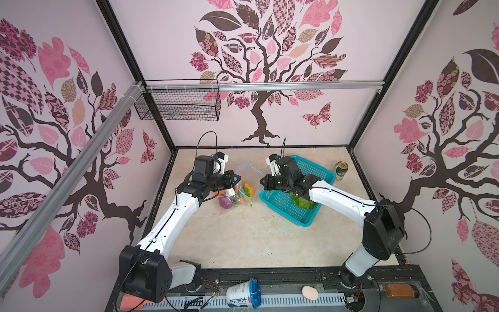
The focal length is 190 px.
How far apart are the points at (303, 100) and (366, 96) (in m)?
0.348
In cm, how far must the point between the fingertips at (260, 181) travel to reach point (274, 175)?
10.3
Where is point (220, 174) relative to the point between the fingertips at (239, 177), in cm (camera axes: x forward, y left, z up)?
-10.8, 6.3, 1.9
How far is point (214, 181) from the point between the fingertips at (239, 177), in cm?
15.7
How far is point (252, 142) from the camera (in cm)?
124.1
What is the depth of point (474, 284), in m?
0.592
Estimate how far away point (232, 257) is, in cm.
82.6
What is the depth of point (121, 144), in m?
0.810
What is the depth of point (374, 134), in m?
1.099
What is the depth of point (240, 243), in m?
0.857
